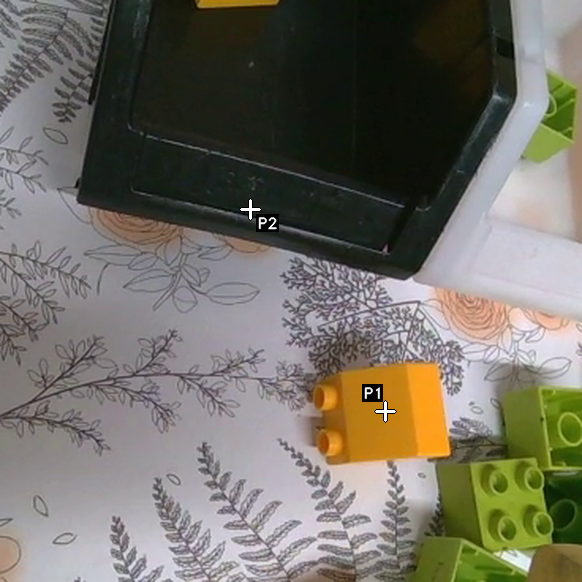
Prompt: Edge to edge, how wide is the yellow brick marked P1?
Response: 4 centimetres.

